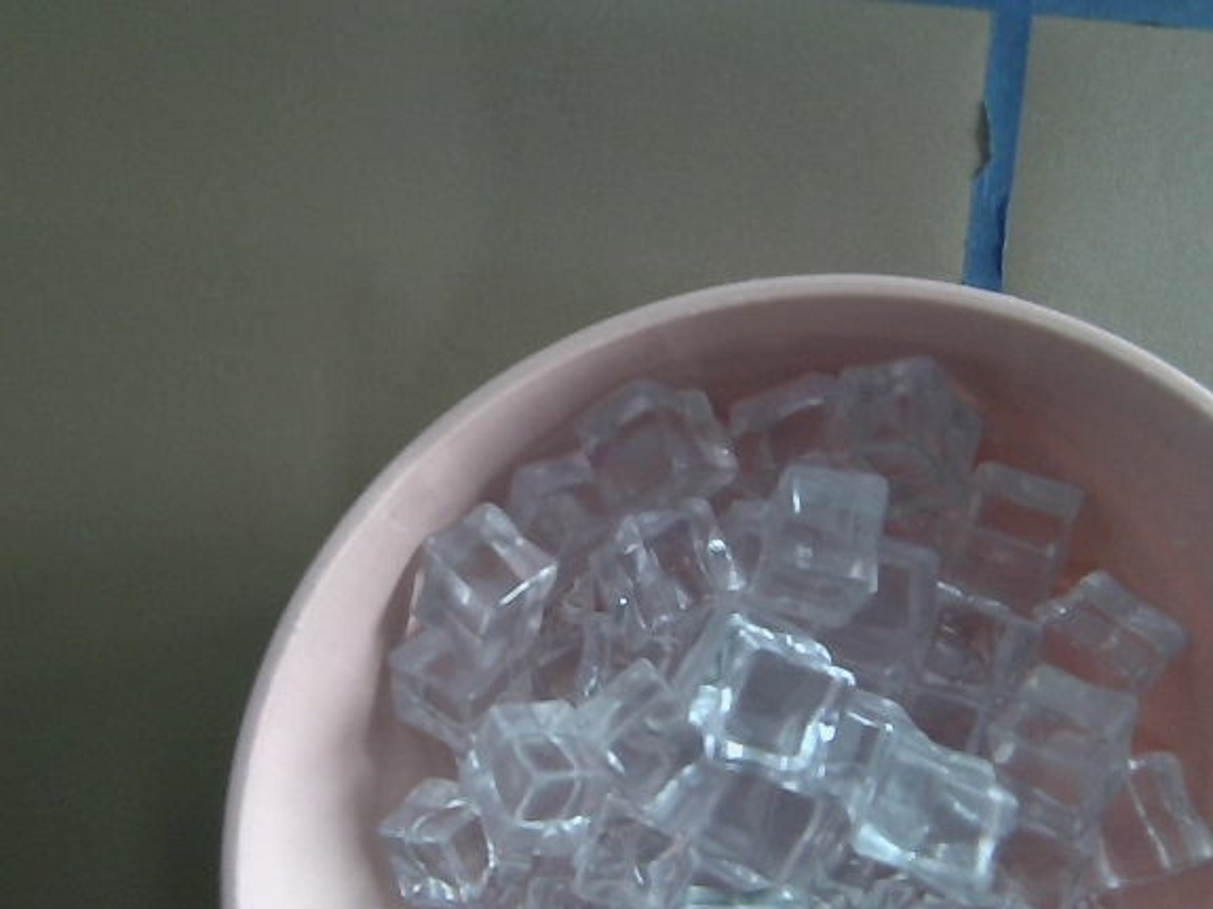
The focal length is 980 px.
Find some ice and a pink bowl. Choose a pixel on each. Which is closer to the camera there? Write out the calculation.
Ice: pixel (486, 581), depth ≈ 19.6 cm
Pink bowl: pixel (1087, 410), depth ≈ 17.4 cm
Depths: 17.4 < 19.6
Answer: pink bowl
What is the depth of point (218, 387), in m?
0.26
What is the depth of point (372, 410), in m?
0.26
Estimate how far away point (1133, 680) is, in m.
0.20
